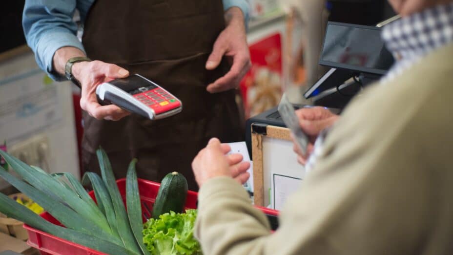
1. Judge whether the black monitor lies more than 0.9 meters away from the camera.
Yes.
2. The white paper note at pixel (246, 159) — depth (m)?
Around 1.66 meters.
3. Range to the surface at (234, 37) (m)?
Around 1.99 meters.
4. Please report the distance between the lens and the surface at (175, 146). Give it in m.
Around 1.97 meters.
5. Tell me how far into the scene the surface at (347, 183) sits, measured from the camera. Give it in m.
Around 1.04 meters.
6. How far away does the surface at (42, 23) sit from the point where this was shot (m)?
Around 1.86 meters.
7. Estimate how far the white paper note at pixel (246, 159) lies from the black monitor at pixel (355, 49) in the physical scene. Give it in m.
Around 0.31 meters.
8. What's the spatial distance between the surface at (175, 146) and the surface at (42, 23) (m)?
Around 0.42 meters.
